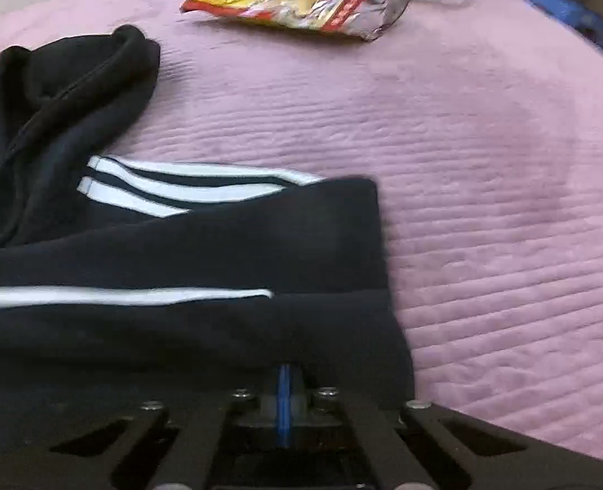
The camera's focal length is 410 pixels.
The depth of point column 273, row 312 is 144 mm.
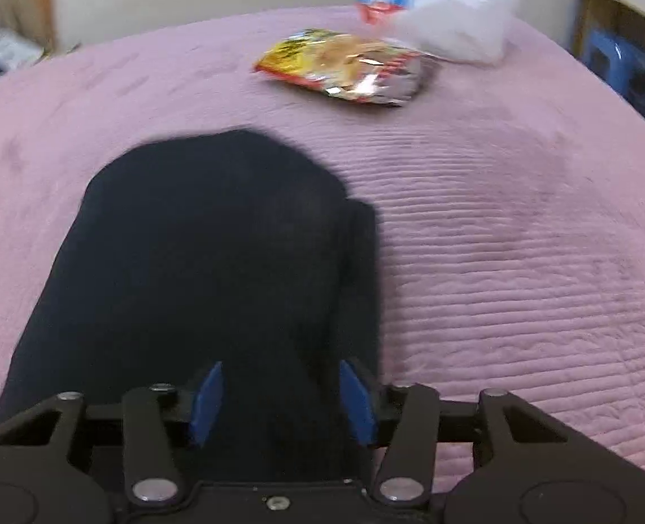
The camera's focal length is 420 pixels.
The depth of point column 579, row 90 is 624 mm.
